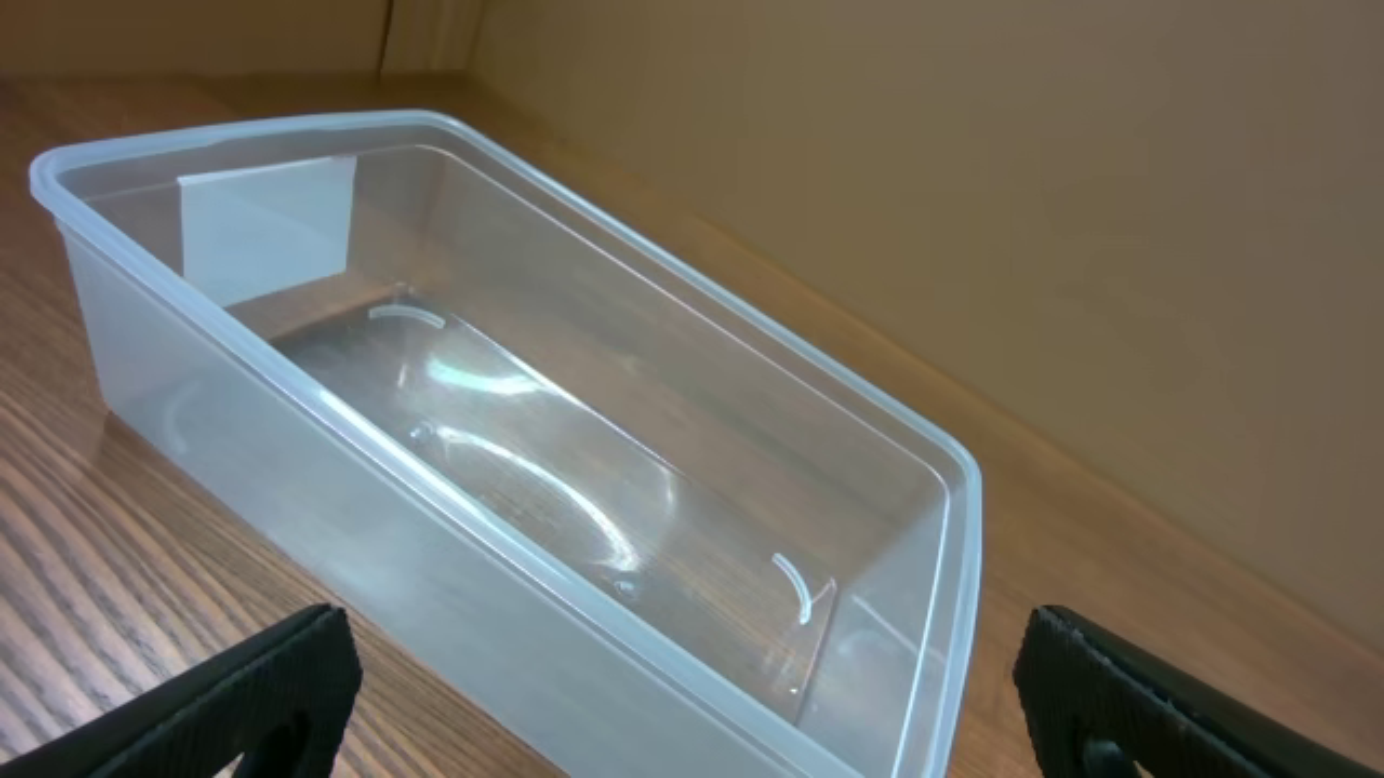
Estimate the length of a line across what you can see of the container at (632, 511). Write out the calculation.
Actual size ≈ 32.3 cm
Edges: (61, 149), (952, 730)
Apparent size = √((952 - 61)² + (730 - 149)²) = 1064 px
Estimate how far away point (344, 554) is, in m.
0.229
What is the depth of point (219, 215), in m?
0.284
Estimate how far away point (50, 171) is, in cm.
21.6
